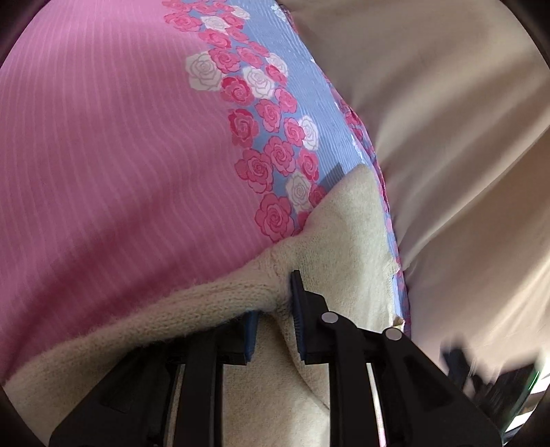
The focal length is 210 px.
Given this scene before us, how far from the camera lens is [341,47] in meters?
0.29

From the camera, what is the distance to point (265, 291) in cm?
9.4

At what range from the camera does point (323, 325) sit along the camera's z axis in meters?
0.07

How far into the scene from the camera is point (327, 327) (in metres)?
0.07

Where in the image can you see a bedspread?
[103, 144]

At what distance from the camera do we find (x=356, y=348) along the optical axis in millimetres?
61

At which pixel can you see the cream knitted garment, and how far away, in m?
[330,220], 0.166 m

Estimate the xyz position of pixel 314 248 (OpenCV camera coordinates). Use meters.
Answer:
(0.027, 0.018, 0.141)

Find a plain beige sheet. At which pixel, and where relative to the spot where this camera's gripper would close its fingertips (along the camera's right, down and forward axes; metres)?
(430, 103), offset (0.285, -0.253, 0.132)

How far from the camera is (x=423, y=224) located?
38.7 centimetres

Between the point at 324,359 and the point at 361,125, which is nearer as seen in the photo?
the point at 324,359

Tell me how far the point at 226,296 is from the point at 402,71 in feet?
1.42

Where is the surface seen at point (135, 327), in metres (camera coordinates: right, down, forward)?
(-0.050, 0.038, 0.057)

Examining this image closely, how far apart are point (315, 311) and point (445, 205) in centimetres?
42.5

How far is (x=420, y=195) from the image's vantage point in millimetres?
372

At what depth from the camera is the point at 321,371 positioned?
101 mm

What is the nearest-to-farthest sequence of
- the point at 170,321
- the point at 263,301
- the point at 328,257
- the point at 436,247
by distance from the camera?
the point at 170,321
the point at 263,301
the point at 328,257
the point at 436,247

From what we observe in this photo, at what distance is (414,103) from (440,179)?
0.16 metres

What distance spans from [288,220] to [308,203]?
32 millimetres

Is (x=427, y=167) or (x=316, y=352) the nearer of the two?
(x=316, y=352)
